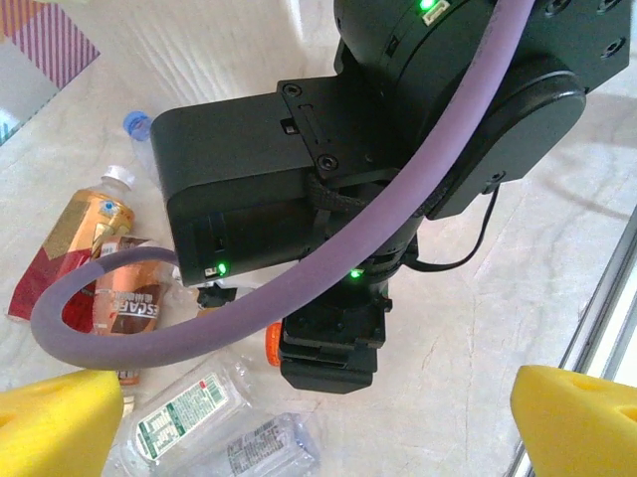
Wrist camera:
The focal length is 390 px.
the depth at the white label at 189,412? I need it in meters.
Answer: 0.298 m or so.
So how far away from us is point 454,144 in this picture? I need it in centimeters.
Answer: The depth is 8.4 cm.
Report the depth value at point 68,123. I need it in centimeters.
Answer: About 53.3 cm from the camera.
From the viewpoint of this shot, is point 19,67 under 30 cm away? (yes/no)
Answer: no
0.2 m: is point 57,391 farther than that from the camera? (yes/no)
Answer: no
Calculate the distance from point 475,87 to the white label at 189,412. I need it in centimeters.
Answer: Around 29.9 cm, point to point.
